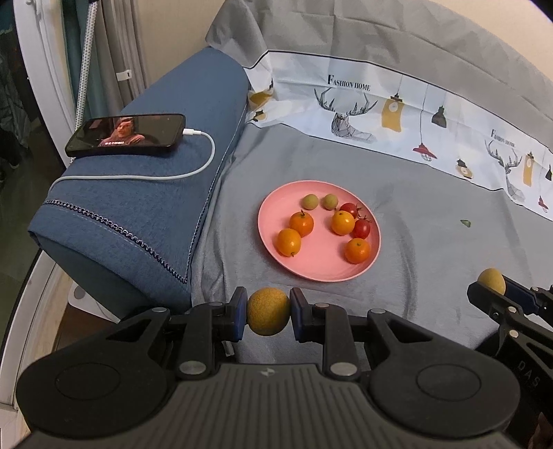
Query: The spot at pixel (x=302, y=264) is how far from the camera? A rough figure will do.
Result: 15 inches.
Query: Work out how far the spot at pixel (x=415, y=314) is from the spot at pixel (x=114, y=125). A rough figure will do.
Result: 20 inches.
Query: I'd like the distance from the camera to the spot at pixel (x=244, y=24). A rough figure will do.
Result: 20 inches.
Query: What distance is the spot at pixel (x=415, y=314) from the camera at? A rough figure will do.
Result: 13 inches.
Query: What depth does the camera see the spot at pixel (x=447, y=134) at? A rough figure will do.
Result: 24 inches.
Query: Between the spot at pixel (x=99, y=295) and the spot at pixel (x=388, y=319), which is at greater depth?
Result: The spot at pixel (x=99, y=295).
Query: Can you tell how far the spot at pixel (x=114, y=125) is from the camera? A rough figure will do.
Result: 11 inches.
